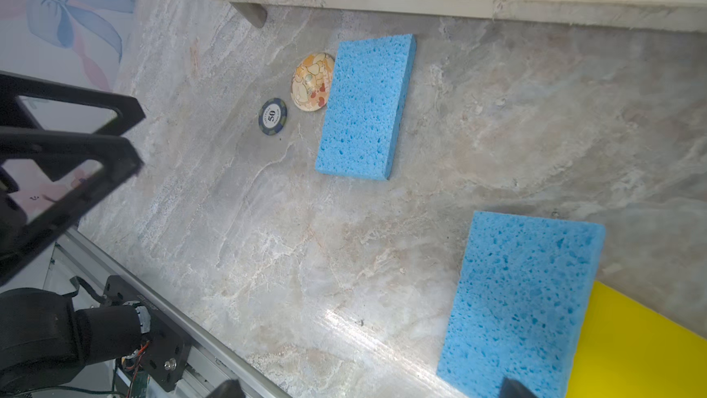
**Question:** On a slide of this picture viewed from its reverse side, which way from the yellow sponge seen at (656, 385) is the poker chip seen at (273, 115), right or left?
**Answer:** right

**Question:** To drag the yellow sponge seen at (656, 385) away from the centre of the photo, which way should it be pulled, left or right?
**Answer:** right

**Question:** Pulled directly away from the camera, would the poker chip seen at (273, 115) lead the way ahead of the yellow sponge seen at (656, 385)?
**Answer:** yes

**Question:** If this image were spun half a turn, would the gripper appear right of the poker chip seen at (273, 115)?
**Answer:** no

